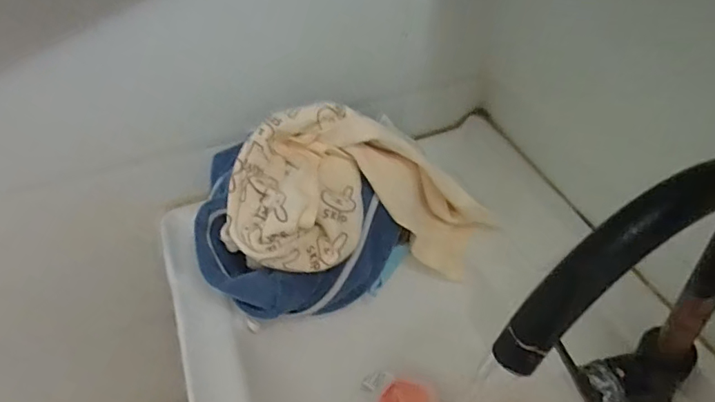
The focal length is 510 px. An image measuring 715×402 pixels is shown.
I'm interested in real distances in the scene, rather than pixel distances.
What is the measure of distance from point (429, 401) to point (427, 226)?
0.198m

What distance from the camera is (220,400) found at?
481 mm

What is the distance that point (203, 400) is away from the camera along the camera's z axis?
1.568 ft

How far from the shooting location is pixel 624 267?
22.8 centimetres

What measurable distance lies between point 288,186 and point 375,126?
11.0cm

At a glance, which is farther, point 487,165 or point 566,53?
point 487,165

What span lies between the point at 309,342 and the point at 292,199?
195 mm

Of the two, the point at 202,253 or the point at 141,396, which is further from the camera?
the point at 141,396

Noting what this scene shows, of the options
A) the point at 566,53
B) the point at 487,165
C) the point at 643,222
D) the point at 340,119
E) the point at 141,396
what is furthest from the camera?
the point at 141,396

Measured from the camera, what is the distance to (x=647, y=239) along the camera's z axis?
8.94 inches

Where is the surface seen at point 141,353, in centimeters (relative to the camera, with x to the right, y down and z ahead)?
(-42.1, 29.8, 100.0)

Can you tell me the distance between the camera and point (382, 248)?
21.28 inches

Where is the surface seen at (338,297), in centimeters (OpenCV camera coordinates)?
(-2.0, 10.1, 53.9)

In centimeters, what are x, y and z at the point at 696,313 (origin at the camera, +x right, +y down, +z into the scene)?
(24.5, 8.2, 37.0)

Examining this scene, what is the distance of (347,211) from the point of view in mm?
501

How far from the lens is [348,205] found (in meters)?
0.504

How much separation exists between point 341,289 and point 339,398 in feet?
0.435

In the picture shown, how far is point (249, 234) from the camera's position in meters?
0.469

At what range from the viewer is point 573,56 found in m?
0.615

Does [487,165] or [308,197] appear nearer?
[308,197]

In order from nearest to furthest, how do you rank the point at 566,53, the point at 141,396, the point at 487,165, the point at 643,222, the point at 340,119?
the point at 643,222 → the point at 340,119 → the point at 566,53 → the point at 487,165 → the point at 141,396

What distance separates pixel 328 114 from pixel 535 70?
300mm
